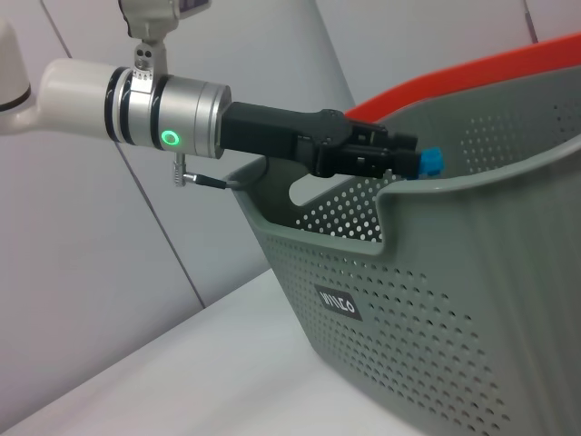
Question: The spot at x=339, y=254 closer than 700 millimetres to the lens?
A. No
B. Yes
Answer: B.

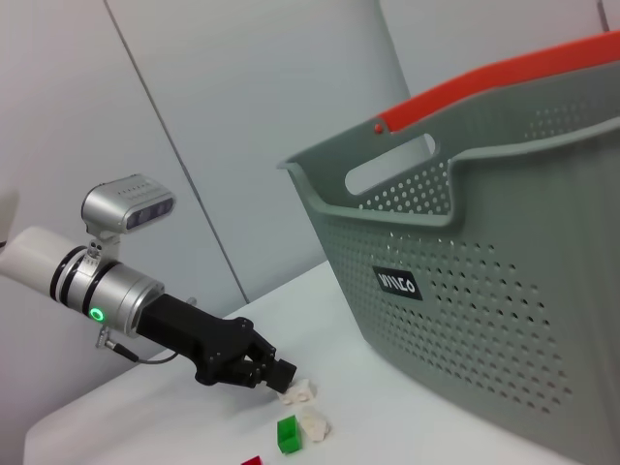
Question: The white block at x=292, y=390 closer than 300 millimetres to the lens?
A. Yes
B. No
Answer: B.

